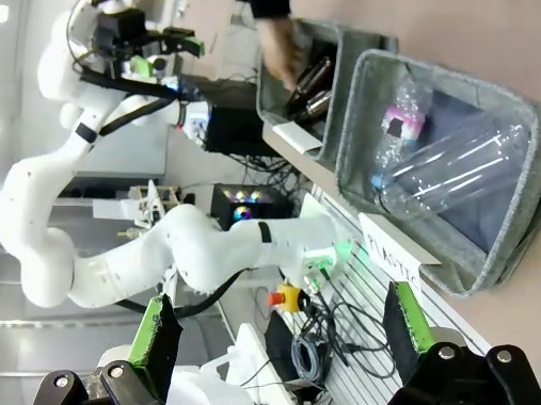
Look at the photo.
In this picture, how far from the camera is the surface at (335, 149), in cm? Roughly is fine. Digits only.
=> 62
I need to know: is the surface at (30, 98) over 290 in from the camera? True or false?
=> False
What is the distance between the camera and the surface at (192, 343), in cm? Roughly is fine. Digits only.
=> 368
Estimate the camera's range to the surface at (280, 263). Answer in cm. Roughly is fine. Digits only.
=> 93
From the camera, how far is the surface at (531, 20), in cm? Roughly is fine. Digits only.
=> 35
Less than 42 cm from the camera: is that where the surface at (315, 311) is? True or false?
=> False
